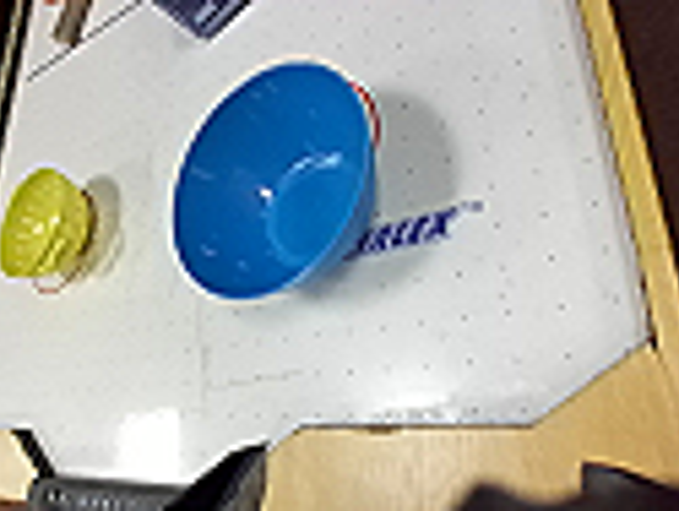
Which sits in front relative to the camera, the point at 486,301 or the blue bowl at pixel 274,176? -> The point at 486,301, by the look of it.
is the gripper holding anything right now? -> no, nothing
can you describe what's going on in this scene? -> two bowls, a big blue one and a smaller yellow-green one, sit on a shiny white board with small dots and some dark blue lettering. the board lies on a light wood surface, and dark gripper parts show along the bottom edge. a dark blue object is partly visible at the top.
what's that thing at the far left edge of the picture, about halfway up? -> it's a small yellow-green bowl.
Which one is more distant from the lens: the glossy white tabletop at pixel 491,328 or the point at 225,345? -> The point at 225,345, by depth.
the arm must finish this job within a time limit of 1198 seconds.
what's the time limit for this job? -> the time limit is 1198 seconds.
